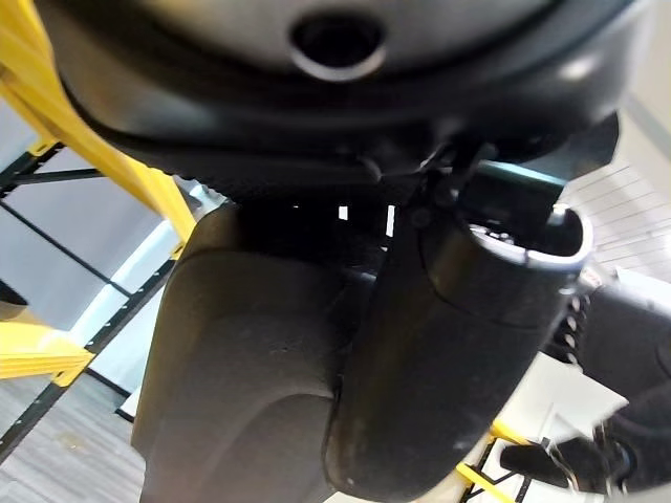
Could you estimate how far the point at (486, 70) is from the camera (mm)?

45 mm

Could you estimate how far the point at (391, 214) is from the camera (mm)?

112 mm

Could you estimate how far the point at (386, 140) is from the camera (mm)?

55 mm

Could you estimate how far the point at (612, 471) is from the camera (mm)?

180 mm

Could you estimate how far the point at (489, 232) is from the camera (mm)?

66 mm

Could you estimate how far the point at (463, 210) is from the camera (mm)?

63 mm

